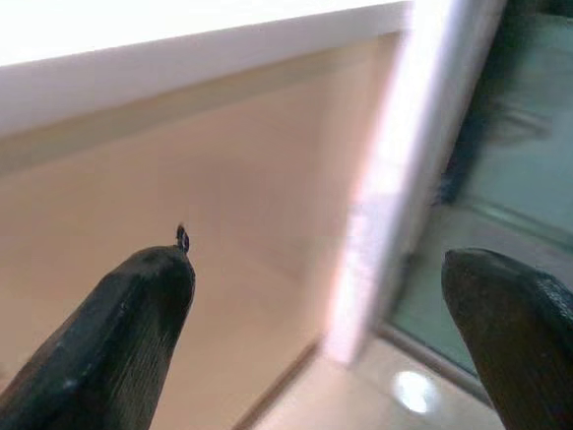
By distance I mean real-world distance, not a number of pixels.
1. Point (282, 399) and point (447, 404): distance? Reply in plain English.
About 36.0 cm.
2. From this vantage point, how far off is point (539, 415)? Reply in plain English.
The camera is 6.7 cm from point (539, 415).
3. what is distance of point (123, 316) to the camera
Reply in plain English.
Looks like 6.5 cm.
